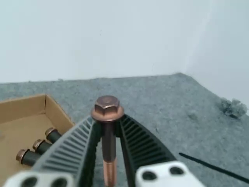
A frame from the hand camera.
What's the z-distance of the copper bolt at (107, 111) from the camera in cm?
11.2 cm
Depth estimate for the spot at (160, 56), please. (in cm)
57.6 cm
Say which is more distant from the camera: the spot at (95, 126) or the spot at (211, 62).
the spot at (211, 62)
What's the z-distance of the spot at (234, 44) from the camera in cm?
52.7 cm
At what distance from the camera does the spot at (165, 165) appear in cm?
7.6 cm
